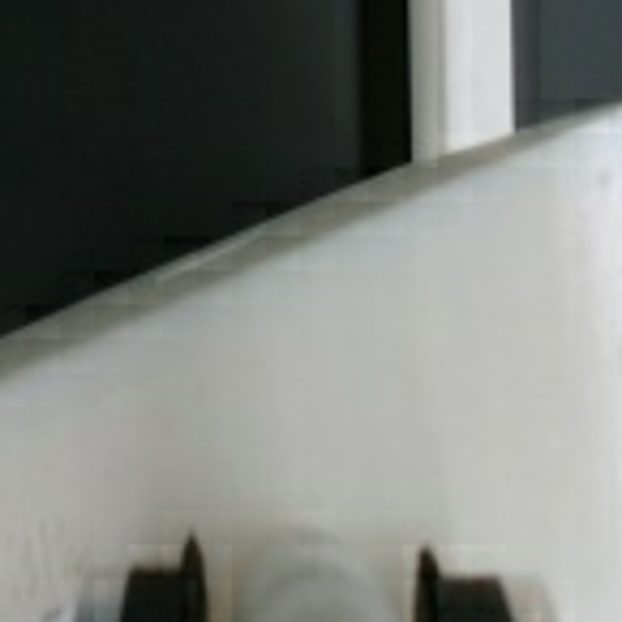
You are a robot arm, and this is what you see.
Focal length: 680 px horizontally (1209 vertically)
Query: How far from the camera would you say the spot at <585, 45> is (centimeters)?
Result: 24.1cm
Query: What's the distance to the spot at <375, 53> from the camera position (centimeters)?
Result: 22.6cm
Query: How far off is the spot at <409, 135> from the spot at <585, 45> (centimeters)?
Result: 6.6cm
Query: From this vantage point, how far off is the spot at <139, 259> (centimeters)?
Result: 21.2cm
Query: What is the depth value of the spot at <276, 113> (centimeters)?
Result: 22.0cm
Query: How far do you reckon the spot at <139, 259> is from the spot at <276, 113> (centimeters)?
Result: 5.2cm
